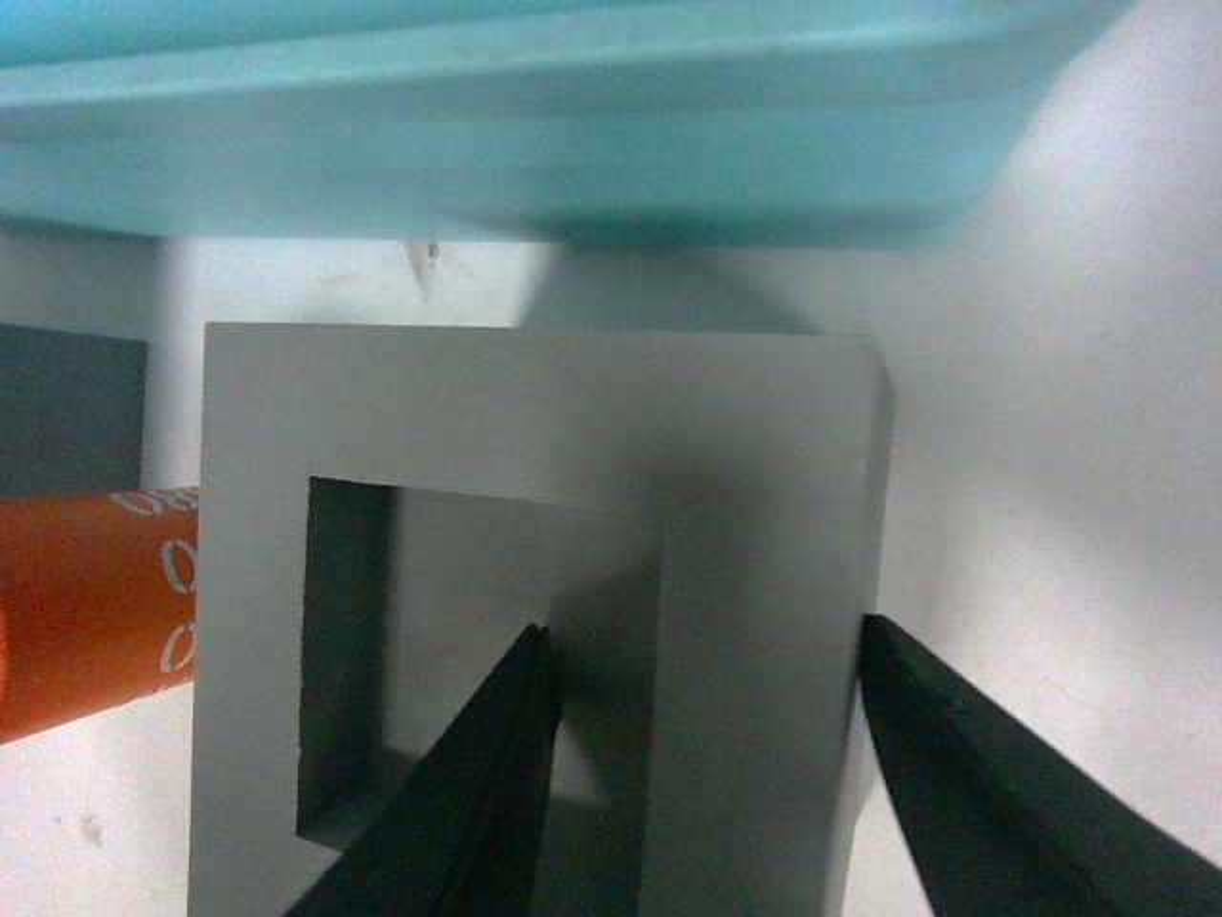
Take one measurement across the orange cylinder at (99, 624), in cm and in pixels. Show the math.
Actual span ≈ 4.3 cm
Opposite edges: (99, 495), (99, 709)
Span in pixels = 709 − 495 = 214 px
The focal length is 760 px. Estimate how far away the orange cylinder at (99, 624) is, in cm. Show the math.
Distance = focal length × actual span ÷ span in pixels = 760 × 4.3 ÷ 214 = 15.3 cm
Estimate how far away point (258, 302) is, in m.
0.212
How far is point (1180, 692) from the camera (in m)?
0.137
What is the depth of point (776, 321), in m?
0.160
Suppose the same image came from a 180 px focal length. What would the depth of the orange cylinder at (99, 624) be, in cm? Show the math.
Distance = focal length × actual span ÷ span in pixels = 180 × 4.3 ÷ 214 = 3.6 cm
